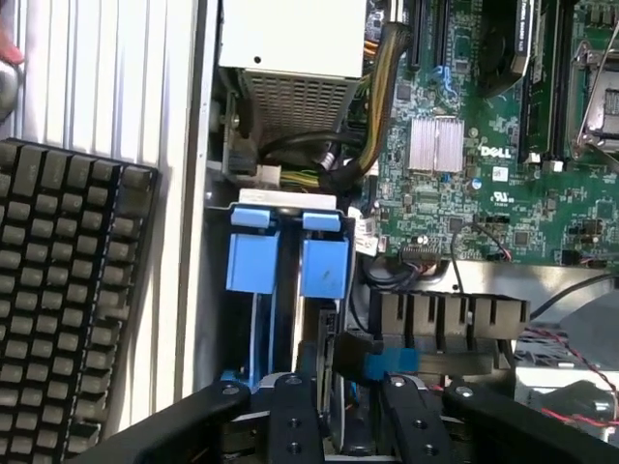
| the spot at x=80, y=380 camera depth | 29.6 centimeters |
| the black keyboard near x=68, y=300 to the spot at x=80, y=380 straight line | 6.4 centimeters |
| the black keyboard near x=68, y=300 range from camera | 29.4 centimeters |
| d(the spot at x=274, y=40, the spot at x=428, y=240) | 21.3 centimeters |
